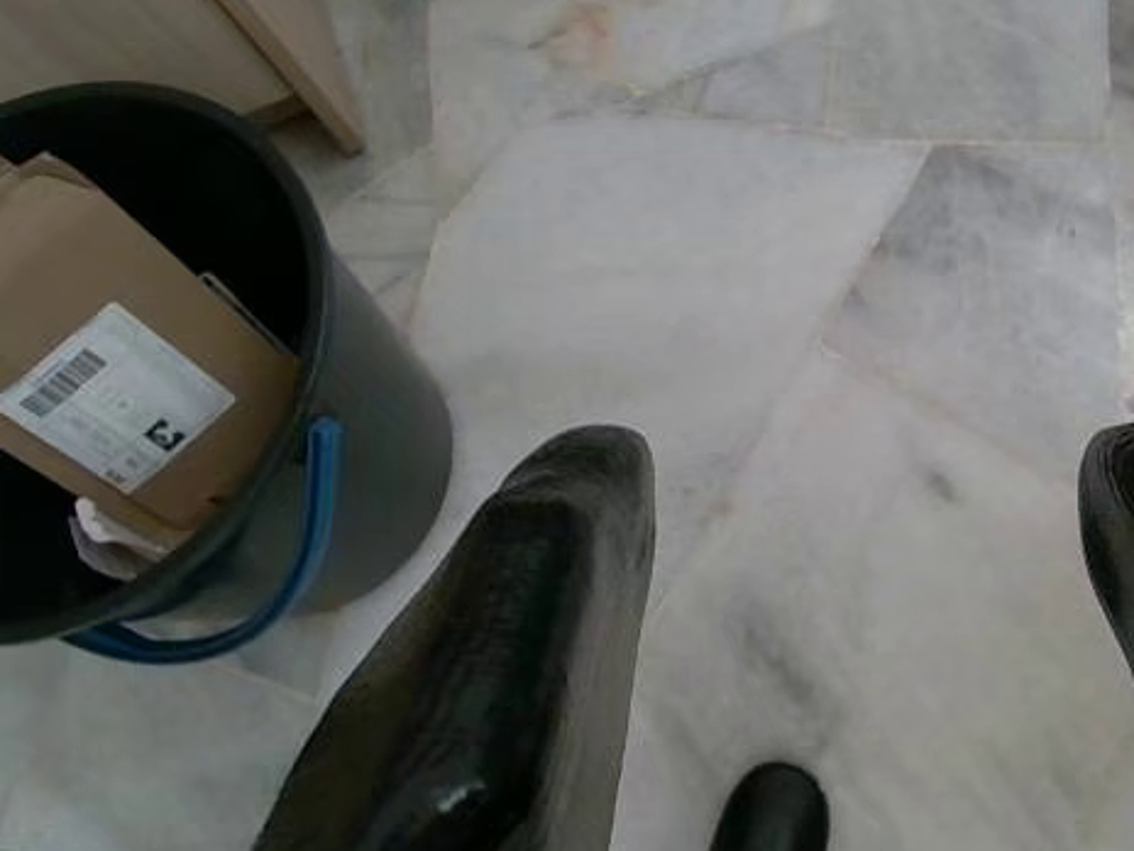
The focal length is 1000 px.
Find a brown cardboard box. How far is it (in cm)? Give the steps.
Position in the image: (96, 363)
Edge pixels: (10, 451), (145, 232)
Span in the image = sqrt((145 - 10)^2 + (451 - 232)^2) = 257 px
Real span ≈ 13.6 cm
Depth = focal length * real span / span in the image = 1000 * 13.6 / 257 = 52.9 cm
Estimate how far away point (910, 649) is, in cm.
65.6
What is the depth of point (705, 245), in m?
0.745
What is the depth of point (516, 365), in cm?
73.5
